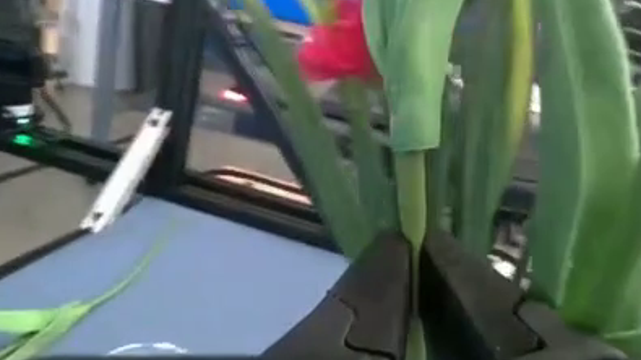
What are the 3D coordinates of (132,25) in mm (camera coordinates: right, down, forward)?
(-1022, -851, 2921)

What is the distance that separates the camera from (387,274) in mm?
80

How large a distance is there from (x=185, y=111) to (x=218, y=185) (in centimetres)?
10.8

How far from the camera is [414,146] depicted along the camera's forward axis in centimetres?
10.2

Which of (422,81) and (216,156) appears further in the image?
(216,156)

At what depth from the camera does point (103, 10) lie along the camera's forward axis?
240.0 centimetres

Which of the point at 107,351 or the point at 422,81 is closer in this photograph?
the point at 422,81

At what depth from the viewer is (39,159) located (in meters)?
0.682

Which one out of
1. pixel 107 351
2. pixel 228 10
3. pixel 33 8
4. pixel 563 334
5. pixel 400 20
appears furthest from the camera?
pixel 33 8

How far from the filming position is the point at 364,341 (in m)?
0.061

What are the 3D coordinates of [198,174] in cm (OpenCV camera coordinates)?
(-15.2, -0.8, 67.9)

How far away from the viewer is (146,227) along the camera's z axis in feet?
1.849

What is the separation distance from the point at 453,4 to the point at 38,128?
0.745 metres

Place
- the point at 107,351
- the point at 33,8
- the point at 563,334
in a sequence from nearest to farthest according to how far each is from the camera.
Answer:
the point at 563,334, the point at 107,351, the point at 33,8

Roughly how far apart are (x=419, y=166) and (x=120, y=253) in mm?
458

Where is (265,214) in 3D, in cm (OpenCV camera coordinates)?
(-6.2, 4.0, 61.7)

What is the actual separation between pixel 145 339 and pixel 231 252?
0.529 ft

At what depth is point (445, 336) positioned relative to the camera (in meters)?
0.078

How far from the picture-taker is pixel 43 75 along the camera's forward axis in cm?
70.3

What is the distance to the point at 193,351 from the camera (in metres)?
0.402

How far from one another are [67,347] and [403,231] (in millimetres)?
351

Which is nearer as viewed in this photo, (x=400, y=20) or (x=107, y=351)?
(x=400, y=20)

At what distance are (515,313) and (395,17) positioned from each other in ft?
0.197
